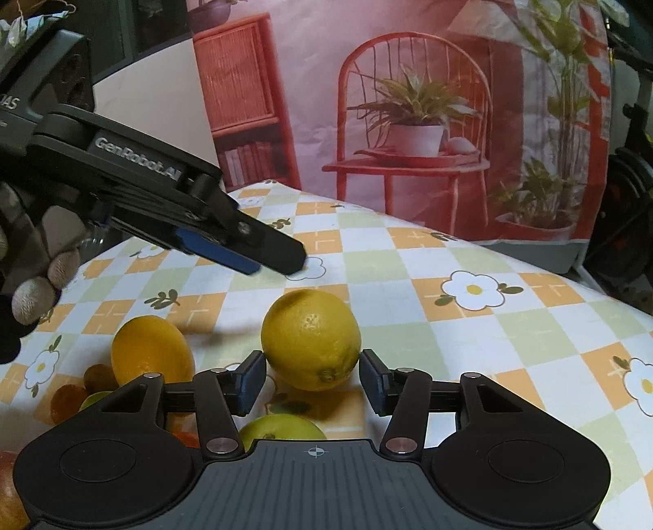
Question: If I'm looking through this camera, how far away is the tabletop at pixel 469,326 (inches)?
Answer: roughly 8.0 inches

Question: Compared to the spot at pixel 329,90, how much farther from the lens is the spot at pixel 133,60 (inches)?
Answer: roughly 8.9 inches

Question: Please estimate how far the yellow lemon at pixel 311,339 lies from the spot at pixel 268,375. Give it in inches.
Answer: roughly 3.0 inches

Question: At what distance from the camera does the spot at pixel 263,30 appear (inches)?
Answer: roughly 21.2 inches

Question: Any idea how far the spot at pixel 238,126 is from the spot at pixel 345,227 (inches)?
Answer: roughly 20.8 inches

